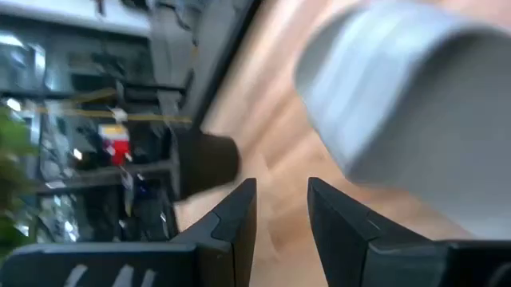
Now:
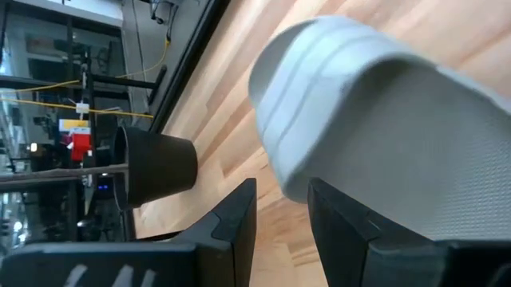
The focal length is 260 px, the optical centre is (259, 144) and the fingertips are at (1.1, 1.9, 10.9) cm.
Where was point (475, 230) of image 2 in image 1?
out of view
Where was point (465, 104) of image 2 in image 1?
out of view
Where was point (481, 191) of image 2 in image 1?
out of view
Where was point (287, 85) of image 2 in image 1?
[342, 70]
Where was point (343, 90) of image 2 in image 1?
[410, 69]
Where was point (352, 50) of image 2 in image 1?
[414, 27]
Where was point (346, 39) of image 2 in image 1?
[405, 17]
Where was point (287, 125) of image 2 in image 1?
[344, 111]
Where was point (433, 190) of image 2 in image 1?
out of view
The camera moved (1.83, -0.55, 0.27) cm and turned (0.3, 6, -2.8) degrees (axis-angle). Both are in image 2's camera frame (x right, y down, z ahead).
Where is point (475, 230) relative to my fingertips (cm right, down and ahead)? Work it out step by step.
Same point in image 1: out of view, so can't triangulate
Depth: about 13.1 cm
Right of the camera = (x - centre x) * depth / focal length = (475 - 259) * 13.1 / 260 = 10.9 cm
Down from the camera = (y - centre y) * depth / focal length = (230 - 144) * 13.1 / 260 = 4.3 cm
Offset = (right, down, depth) - fingertips = (10.9, 4.3, 13.1) - (1.1, 1.9, 10.9) = (9.8, 2.4, 2.2) cm
If I closed now, would that point be between the fingertips? no
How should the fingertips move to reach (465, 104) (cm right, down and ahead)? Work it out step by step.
Same point in image 1: out of view, so can't triangulate
Depth: about 12.2 cm
Right of the camera = (x - centre x) * depth / focal length = (465 - 259) * 12.2 / 260 = 9.7 cm
Down from the camera = (y - centre y) * depth / focal length = (104 - 144) * 12.2 / 260 = -1.9 cm
Offset = (right, down, depth) - fingertips = (9.7, -1.9, 12.2) - (1.1, 1.9, 10.9) = (8.6, -3.8, 1.3) cm
If I closed now, would that point be between the fingertips? no
